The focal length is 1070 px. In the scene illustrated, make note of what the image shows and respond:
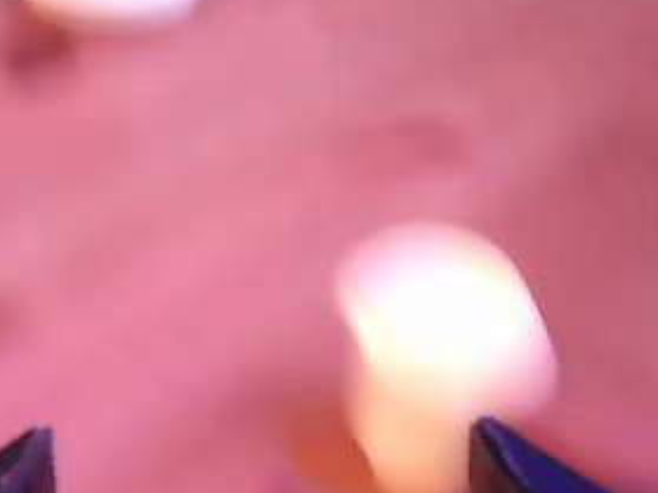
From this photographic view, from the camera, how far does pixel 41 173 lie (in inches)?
10.79

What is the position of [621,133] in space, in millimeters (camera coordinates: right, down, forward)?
(84, -33, 325)

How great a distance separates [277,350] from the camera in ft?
0.77

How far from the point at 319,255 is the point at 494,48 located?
0.13m

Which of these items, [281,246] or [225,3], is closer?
[281,246]

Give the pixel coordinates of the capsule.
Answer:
(437, 355)

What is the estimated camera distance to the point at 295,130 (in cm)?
30.5

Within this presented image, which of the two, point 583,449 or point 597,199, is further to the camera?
point 597,199

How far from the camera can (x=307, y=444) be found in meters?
0.21

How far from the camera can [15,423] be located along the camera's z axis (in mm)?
207

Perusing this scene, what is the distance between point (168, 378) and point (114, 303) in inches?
1.03

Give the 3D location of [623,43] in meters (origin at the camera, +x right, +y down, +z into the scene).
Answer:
(0.098, -0.068, 0.372)

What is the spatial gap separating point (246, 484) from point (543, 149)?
0.496 feet

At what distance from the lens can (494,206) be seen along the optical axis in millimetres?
287

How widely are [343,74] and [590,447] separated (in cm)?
15.3

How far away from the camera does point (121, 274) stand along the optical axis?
246 mm

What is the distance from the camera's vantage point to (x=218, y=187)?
279 millimetres

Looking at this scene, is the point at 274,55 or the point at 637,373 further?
the point at 274,55
